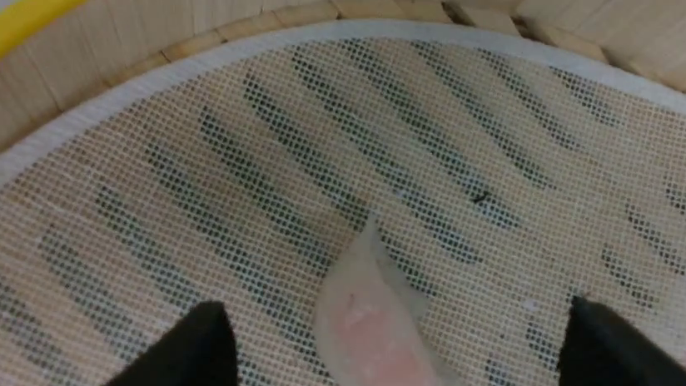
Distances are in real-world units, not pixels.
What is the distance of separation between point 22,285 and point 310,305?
0.057m

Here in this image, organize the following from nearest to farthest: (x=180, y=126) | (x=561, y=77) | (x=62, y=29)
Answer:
(x=62, y=29), (x=180, y=126), (x=561, y=77)

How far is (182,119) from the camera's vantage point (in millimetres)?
166

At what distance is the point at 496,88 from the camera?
0.181 metres

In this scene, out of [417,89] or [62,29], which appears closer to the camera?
[62,29]

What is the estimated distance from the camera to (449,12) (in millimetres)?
185

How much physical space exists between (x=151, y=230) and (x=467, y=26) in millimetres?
89

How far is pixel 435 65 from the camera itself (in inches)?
7.07

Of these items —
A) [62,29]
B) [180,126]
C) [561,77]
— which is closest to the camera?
[62,29]

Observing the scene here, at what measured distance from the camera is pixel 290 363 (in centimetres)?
15.8

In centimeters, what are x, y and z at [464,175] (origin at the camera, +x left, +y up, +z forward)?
(-2.9, 0.4, 17.6)

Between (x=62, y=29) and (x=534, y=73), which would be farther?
(x=534, y=73)

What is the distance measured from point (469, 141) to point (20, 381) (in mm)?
107

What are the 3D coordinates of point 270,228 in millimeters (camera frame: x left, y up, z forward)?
(16, -8, 163)

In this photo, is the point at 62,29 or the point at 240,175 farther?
the point at 240,175

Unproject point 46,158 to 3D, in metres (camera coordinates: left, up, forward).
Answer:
(0.061, 0.007, 0.159)

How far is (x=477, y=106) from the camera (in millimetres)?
180

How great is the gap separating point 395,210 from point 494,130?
0.106 feet

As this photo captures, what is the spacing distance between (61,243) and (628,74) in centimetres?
13.9

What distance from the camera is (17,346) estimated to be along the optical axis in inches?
5.92

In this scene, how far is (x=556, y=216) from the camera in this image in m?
0.178

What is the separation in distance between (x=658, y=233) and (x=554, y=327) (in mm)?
37

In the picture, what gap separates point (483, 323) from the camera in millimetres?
169
